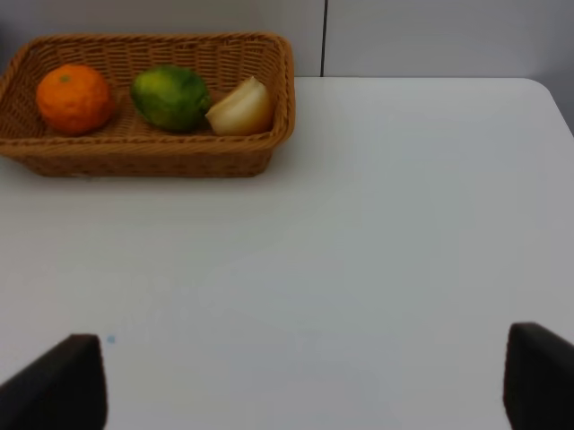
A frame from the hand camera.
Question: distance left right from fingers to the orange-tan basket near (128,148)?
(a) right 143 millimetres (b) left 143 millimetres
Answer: (b) left 143 millimetres

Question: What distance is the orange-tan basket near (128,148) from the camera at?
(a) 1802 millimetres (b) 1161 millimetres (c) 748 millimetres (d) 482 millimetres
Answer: (d) 482 millimetres

